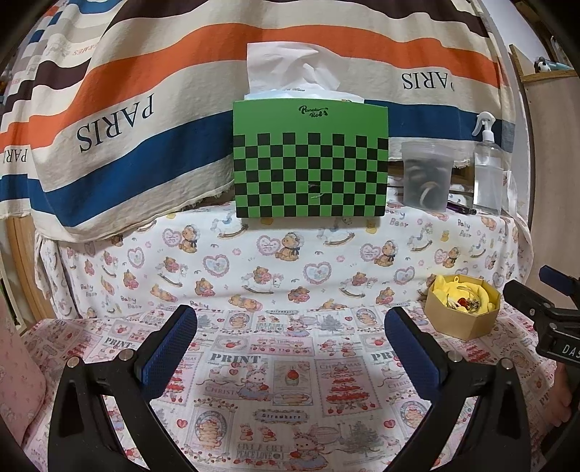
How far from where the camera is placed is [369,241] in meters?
0.274

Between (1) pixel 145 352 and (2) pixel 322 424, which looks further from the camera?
(2) pixel 322 424

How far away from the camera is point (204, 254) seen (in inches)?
10.86

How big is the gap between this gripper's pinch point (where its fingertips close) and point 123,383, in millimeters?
100

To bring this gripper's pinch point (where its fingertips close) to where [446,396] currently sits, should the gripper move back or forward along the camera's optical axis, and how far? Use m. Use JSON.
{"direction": "back", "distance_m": 0.087}

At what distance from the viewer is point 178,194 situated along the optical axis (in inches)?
10.55

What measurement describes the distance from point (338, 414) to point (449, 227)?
0.946ft

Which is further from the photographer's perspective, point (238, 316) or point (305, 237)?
point (238, 316)

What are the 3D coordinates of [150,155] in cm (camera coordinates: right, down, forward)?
(-17.3, -10.9, 22.4)

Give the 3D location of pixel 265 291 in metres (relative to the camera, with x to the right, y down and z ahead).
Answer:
(-0.031, 0.066, 0.293)

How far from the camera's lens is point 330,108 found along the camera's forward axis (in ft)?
0.666

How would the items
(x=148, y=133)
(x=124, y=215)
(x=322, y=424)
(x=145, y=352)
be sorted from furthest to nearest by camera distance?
(x=124, y=215) → (x=148, y=133) → (x=322, y=424) → (x=145, y=352)

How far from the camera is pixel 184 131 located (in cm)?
23.3

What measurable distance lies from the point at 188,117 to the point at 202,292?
23.5 centimetres

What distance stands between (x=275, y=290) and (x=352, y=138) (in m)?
0.212

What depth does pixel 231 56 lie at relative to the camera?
0.705ft

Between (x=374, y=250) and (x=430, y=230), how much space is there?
0.317 ft

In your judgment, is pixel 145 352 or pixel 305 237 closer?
pixel 145 352

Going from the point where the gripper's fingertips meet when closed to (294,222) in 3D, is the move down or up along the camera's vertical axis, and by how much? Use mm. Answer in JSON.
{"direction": "up", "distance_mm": 58}

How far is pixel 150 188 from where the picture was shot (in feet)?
0.795

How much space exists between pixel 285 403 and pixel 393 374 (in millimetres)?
112

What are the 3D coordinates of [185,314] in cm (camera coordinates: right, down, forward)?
(-4.9, 3.4, 9.3)

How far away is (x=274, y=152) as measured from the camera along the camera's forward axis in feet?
0.719

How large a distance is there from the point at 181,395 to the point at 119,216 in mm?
238

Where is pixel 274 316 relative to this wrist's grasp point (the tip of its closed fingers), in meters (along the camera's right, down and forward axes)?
(-0.019, 0.065, 0.161)

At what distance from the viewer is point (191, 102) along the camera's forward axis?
21.9 centimetres

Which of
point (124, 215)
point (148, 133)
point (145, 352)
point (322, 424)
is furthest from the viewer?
point (124, 215)
